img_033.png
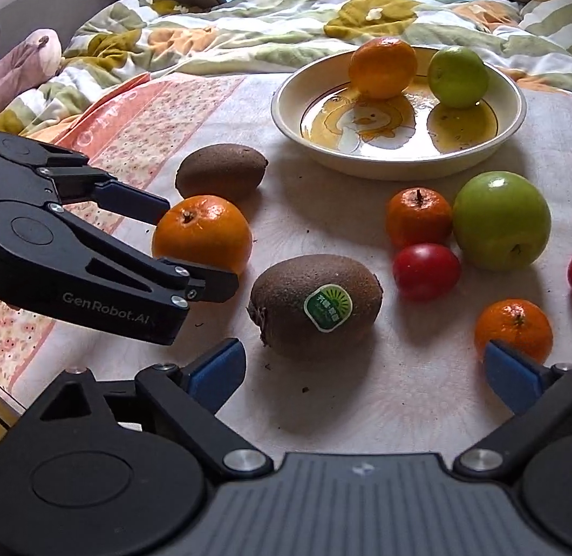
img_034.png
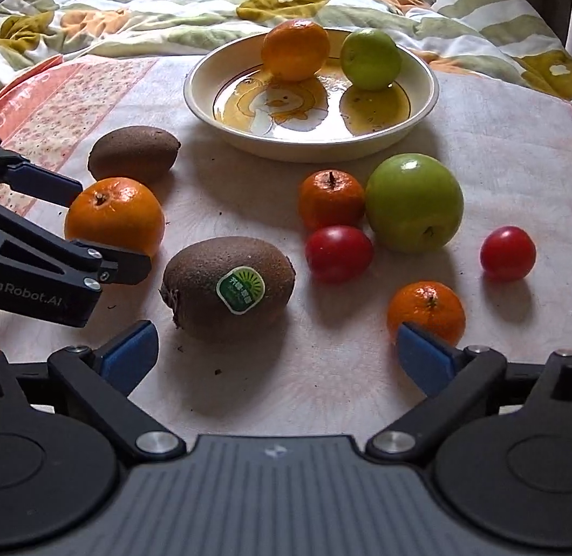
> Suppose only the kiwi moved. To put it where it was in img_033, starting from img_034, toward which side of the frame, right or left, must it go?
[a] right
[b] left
a
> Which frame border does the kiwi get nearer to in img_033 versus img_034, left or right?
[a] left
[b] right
b
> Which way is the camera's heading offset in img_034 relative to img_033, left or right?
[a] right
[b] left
a
